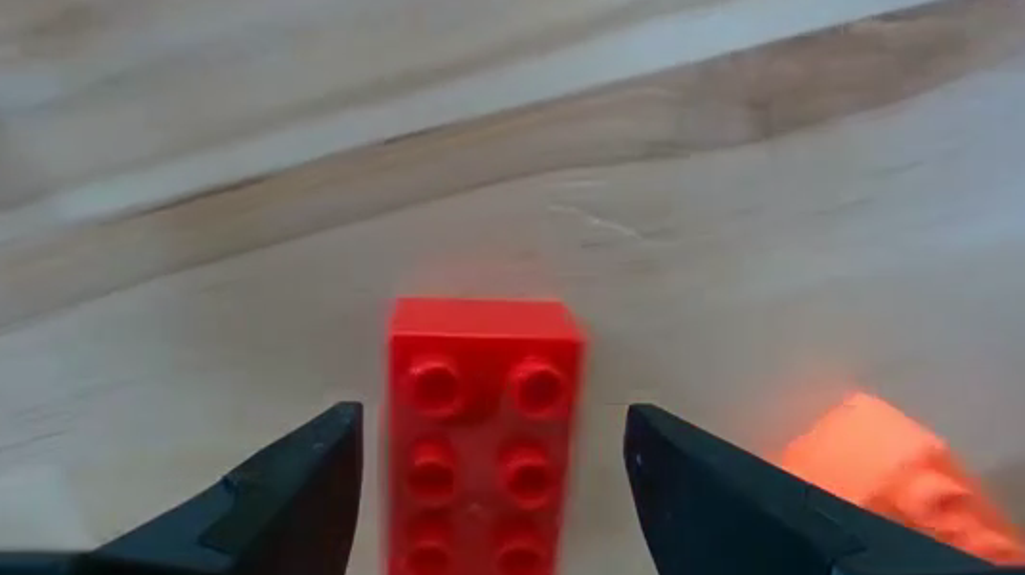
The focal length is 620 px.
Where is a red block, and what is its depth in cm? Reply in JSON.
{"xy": [486, 352], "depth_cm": 9.3}
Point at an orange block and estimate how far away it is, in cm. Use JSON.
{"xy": [869, 453], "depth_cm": 11.3}
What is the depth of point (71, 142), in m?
0.105
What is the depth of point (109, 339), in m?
0.117
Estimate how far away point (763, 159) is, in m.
0.110
